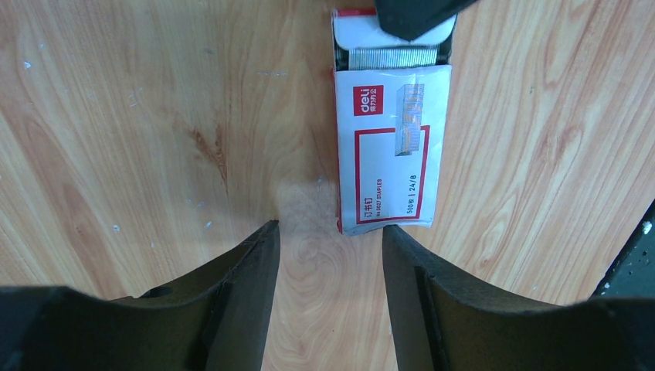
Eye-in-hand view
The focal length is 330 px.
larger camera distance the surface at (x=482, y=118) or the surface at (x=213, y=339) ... The surface at (x=482, y=118)
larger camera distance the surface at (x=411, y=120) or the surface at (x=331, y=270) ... The surface at (x=331, y=270)
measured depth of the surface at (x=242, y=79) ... 12 cm
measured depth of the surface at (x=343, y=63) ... 11 cm
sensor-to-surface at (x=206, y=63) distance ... 11 cm
